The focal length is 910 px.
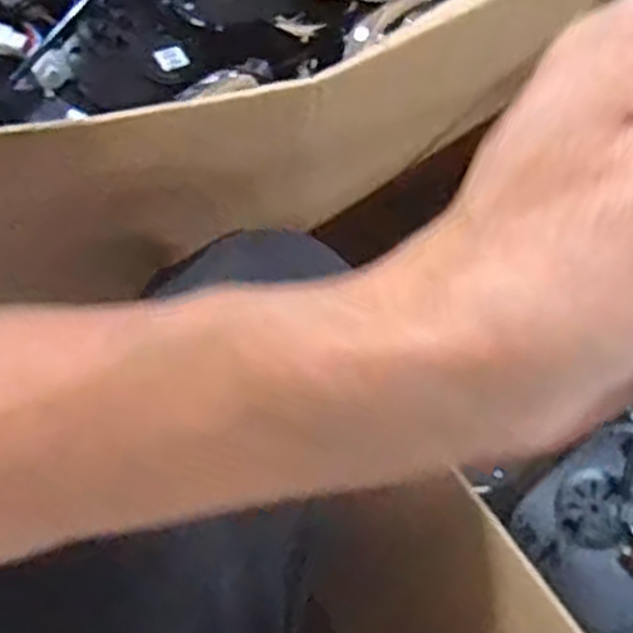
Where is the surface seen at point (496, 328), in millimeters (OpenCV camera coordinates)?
(35, 2, 181)

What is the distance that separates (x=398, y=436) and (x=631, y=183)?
0.075 m

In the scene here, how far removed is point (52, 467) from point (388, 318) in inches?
4.15

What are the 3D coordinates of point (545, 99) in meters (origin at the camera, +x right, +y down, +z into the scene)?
(0.047, -0.045, 0.185)

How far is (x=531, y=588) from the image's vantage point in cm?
45.9

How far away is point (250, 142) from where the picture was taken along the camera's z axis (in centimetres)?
41.3

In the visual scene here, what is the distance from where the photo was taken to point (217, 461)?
23.9 centimetres

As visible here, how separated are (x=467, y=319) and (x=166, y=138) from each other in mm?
247

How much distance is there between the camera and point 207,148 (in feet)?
1.354

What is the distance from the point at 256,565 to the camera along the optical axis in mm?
415

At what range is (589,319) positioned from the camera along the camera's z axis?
0.571ft

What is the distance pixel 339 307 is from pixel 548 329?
4.9cm

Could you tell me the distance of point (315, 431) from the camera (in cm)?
21.3

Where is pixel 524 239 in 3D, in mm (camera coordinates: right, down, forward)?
(41, -16, 182)

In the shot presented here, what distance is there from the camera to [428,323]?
0.628 feet

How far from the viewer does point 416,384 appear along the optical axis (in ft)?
0.628
